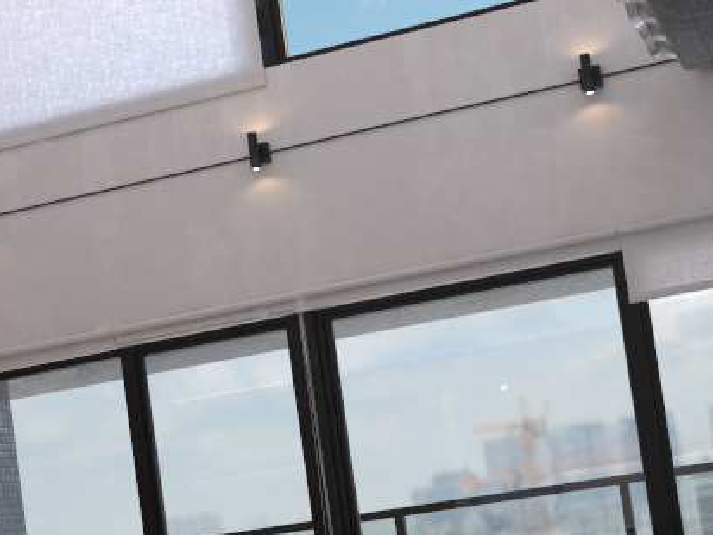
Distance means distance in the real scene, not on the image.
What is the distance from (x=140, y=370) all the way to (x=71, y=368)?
410mm

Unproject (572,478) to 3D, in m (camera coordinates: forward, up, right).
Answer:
(7.19, -1.00, 1.03)

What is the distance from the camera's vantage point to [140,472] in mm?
7929

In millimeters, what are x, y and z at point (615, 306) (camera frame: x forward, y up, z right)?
(7223, -183, 1224)

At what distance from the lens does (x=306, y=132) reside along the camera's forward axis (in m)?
7.78

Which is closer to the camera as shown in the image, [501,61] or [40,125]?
[501,61]

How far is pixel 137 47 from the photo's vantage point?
8156 mm

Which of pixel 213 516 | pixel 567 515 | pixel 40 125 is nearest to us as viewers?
pixel 567 515

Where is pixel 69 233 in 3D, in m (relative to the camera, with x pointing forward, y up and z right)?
(8.17, 0.17, -1.51)

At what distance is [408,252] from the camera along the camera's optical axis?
7518 millimetres

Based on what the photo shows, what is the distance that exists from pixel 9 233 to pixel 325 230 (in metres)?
1.81

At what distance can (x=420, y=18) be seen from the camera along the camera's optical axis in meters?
7.72

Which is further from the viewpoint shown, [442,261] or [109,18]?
[109,18]

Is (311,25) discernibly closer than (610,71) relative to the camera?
No

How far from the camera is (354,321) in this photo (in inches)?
302

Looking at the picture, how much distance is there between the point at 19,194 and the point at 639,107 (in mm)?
3316

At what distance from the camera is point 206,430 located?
310 inches

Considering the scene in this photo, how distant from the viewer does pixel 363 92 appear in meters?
7.70

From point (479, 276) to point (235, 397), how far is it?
4.69 ft

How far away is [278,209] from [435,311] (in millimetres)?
962

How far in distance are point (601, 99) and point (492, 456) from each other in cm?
177

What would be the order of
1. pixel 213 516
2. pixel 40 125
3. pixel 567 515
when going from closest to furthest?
pixel 567 515 → pixel 213 516 → pixel 40 125

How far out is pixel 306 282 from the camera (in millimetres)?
7684
